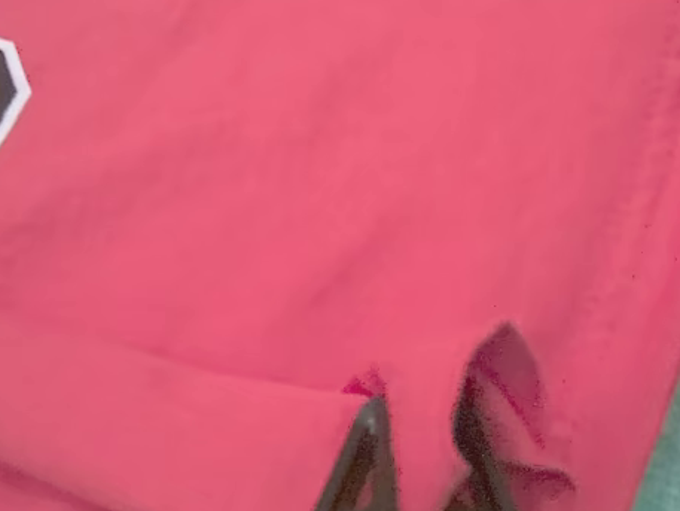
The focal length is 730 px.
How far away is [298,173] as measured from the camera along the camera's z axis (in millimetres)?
139

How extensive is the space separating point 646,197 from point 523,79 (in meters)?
0.032

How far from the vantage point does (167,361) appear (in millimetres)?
125

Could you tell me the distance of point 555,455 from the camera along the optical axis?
104 mm

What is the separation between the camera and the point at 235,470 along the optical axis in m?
0.111

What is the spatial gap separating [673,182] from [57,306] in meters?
0.112

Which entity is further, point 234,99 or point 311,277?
point 234,99

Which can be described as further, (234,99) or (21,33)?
(21,33)

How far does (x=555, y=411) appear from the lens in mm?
107

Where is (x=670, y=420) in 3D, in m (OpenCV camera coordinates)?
(0.051, 0.025, 0.106)

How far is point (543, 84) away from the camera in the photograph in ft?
0.437

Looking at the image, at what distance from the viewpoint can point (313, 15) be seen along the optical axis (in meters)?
0.155

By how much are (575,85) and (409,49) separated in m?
0.032

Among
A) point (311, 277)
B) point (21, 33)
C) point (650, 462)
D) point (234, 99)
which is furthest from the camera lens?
point (21, 33)

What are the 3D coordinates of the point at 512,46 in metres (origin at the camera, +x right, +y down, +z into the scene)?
(0.032, -0.038, 0.139)

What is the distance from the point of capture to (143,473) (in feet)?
0.379

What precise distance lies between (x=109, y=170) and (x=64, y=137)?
0.014 meters

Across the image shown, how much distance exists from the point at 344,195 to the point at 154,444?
54 mm

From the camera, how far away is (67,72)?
164 millimetres

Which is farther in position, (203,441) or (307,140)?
(307,140)

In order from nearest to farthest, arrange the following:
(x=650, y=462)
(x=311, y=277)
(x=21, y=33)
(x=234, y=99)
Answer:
1. (x=650, y=462)
2. (x=311, y=277)
3. (x=234, y=99)
4. (x=21, y=33)

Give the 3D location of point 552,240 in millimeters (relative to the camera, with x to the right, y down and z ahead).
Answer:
(35, -2, 120)

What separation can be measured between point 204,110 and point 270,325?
47 mm
